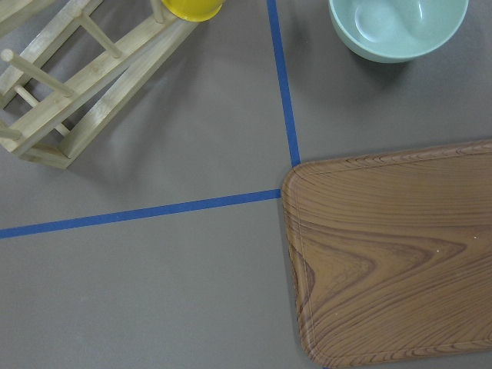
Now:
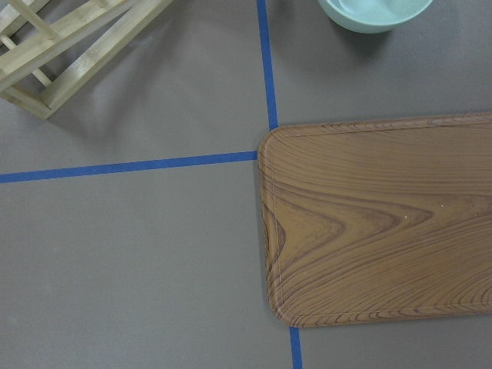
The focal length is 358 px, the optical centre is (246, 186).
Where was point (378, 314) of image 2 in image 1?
[414, 352]
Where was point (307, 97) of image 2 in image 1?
[329, 130]
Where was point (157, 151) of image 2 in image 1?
[179, 195]
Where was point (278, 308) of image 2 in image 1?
[311, 350]
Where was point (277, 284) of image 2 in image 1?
[308, 326]
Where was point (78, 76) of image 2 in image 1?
[95, 124]
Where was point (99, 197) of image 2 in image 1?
[124, 245]
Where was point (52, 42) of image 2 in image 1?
[69, 100]
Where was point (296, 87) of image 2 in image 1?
[317, 120]
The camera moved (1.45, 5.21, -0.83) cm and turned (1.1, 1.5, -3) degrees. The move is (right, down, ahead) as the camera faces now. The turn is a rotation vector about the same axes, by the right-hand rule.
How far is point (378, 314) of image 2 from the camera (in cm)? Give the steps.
In image 1: (414, 352)
Lens distortion: small
With the camera's turn undone = (414, 352) rotated by (-1.1, -1.5, 3) degrees = (395, 367)
Disparity in y = 367 - 314 = 53 px
Pixels from centre = 367 - 186 = 181 px
Depth = (focal length * move down - pixels from centre * move ahead) / disparity = (358 * 5.21 - 181 * (-0.83)) / 53 = (1865.18 - (-150.23)) / 53 = 2015.41 / 53 = 38.0 cm
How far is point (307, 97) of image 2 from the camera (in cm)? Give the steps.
In image 1: (329, 130)
Lens distortion: small
With the camera's turn undone = (329, 130) rotated by (-1.1, -1.5, 3) degrees = (322, 141)
Disparity in y = 141 - 97 = 44 px
Pixels from centre = 141 - 186 = -45 px
Depth = (focal length * move down - pixels from centre * move ahead) / disparity = (358 * 5.21 - (-45) * (-0.83)) / 44 = (1865.18 - 37.35) / 44 = 1827.83 / 44 = 41.5 cm
